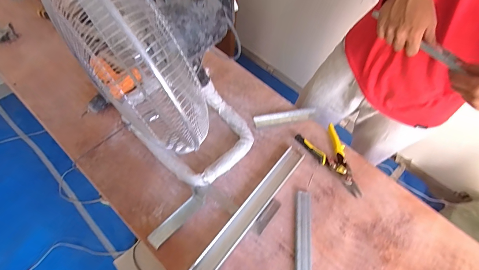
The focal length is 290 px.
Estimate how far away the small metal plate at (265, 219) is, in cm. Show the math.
Endpoints: (277, 200), (255, 231)
Actual size ≈ 10.1 cm
Size in pixels = √((277 − 255)² + (231 − 200)²) = 38 px
Distance = focal length × actual size ÷ size in pixels = 290 × 10.1 ÷ 38 = 77.1 cm
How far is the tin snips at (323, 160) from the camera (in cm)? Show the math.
Endpoints: (299, 134), (361, 195)
Actual size ≈ 25.4 cm
Size in pixels = √((361 − 299)² + (195 − 134)²) = 87 px
Distance = focal length × actual size ÷ size in pixels = 290 × 25.4 ÷ 87 = 84.7 cm
